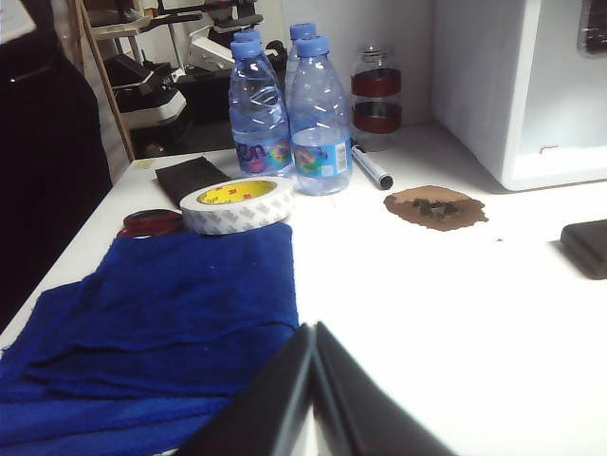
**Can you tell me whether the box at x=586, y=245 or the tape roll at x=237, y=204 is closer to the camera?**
The box.

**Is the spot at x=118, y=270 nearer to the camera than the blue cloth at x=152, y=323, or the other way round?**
The blue cloth at x=152, y=323.

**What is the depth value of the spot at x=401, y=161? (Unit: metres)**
0.552 metres.

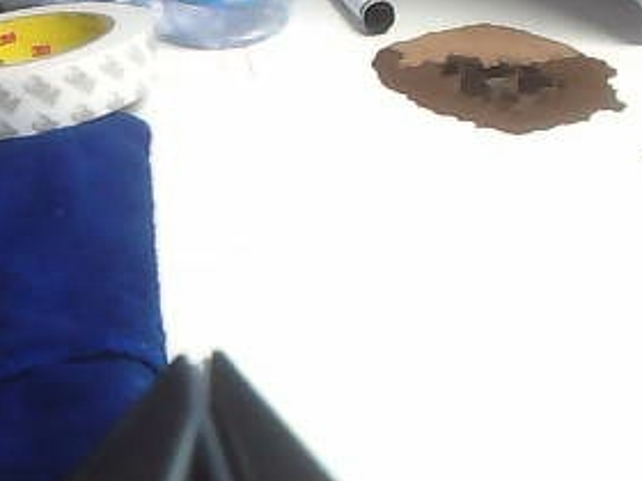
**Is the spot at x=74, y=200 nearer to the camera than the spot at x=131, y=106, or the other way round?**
The spot at x=74, y=200.

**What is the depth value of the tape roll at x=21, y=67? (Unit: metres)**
0.395 metres.

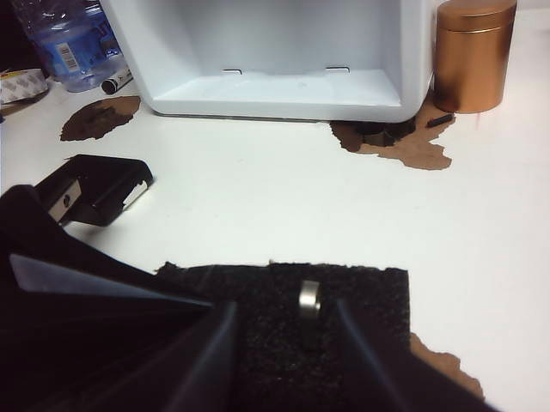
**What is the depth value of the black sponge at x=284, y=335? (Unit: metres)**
0.128 metres.

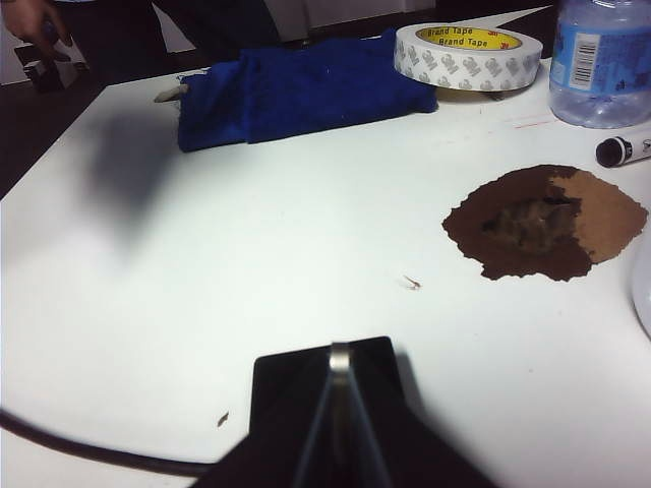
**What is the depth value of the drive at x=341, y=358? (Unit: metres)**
0.097 metres.

